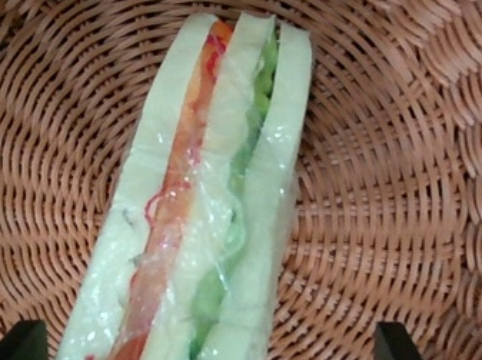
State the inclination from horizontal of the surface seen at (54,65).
approximately 4°
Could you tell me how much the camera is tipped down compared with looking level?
approximately 73°
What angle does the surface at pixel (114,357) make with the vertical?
approximately 52°
